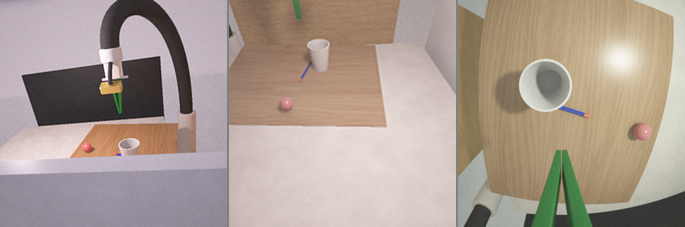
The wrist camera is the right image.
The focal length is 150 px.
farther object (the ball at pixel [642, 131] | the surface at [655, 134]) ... the surface at [655, 134]
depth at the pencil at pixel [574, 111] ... 11.6 in
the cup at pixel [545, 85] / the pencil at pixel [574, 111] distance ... 3.1 in
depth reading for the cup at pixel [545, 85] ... 11.0 in
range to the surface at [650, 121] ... 12.6 in
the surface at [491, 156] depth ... 12.7 in
